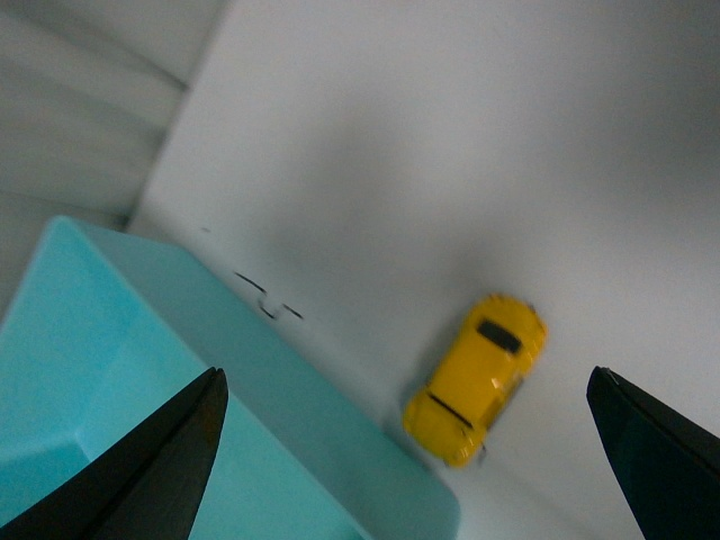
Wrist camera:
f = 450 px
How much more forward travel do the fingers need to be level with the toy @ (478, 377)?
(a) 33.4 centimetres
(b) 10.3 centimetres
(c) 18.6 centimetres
b

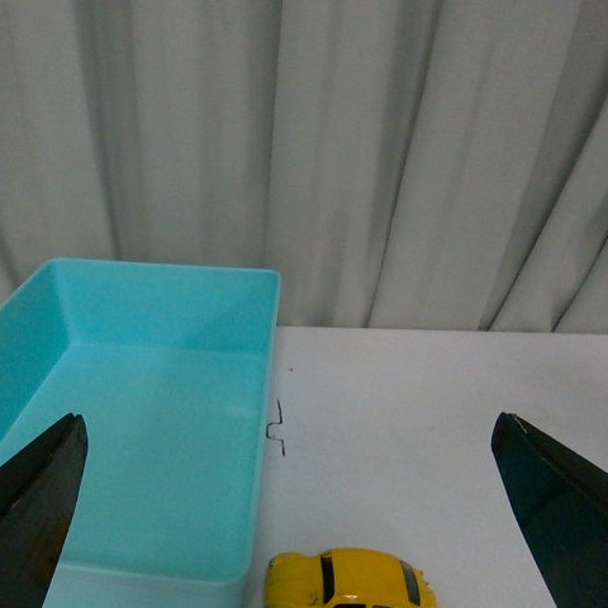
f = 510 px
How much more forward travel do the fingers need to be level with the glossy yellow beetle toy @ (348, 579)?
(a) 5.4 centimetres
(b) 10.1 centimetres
b

